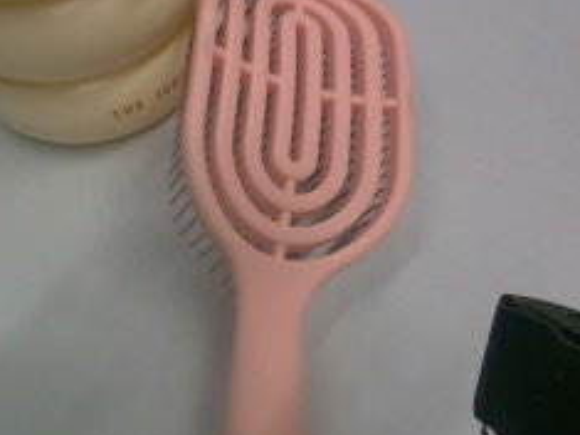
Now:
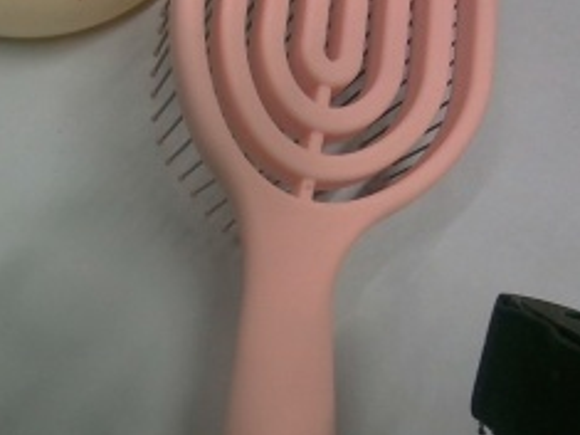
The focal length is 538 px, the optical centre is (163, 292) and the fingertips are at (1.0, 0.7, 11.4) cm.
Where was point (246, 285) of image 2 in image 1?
[236, 320]
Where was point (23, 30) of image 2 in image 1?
[72, 138]
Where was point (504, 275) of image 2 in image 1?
[444, 314]
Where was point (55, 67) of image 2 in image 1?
[95, 165]
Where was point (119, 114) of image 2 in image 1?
[144, 200]
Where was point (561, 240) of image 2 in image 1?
[486, 288]
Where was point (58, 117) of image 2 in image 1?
[97, 202]
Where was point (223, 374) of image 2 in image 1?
[223, 395]
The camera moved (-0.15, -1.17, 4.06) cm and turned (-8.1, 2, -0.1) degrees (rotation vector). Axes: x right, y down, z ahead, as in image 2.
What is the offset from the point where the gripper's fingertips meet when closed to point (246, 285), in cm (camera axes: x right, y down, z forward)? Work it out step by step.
Same point in image 1: (236, 320)
Lens distortion: small
Without the rotation = (236, 320) rotated by (8.1, -2, 0.1) degrees = (217, 244)
Disparity in y = 244 - 285 = -41 px
Pixels from centre = 244 - 292 = -48 px
Depth = (focal length · move down - pixels from centre · move ahead) / disparity = (538 · (-1.17) - (-48) · 4.06) / (-41) = (-629.46 - (-194.88)) / (-41) = -434.58 / (-41) = 10.6 cm
Right of the camera = (x - centre x) · depth / focal length = (246 - 163) · 10.6 / 538 = 1.6 cm
Down from the camera = (y - centre y) · depth / focal length = (285 - 292) · 10.6 / 538 = -0.1 cm
From the fingertips = (right, down, depth) - fingertips = (1.6, -0.1, 10.6) - (1.0, 0.7, 11.4) = (0.6, -0.8, -0.8) cm
Would the fingertips close on that exact spot? maybe
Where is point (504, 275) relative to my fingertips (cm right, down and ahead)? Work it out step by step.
Same point in image 1: (444, 314)
Lens distortion: small
Without the rotation = (444, 314) rotated by (8.1, -2, 0.1) degrees = (422, 238)
Disparity in x = 422 - 504 = -82 px
Pixels from centre = 422 - 163 = 259 px
Depth = (focal length · move right - pixels from centre · move ahead) / disparity = (538 · (-0.15) - 259 · 4.06) / (-82) = (-80.7 - 1051.54) / (-82) = -1132.24 / (-82) = 13.8 cm
Right of the camera ≈ 8.9 cm
Down from the camera ≈ -0.4 cm
From the fingertips = (right, down, depth) - fingertips = (8.9, -0.4, 13.8) - (1.0, 0.7, 11.4) = (7.9, -1.1, 2.4) cm
Would the fingertips close on that exact spot? no
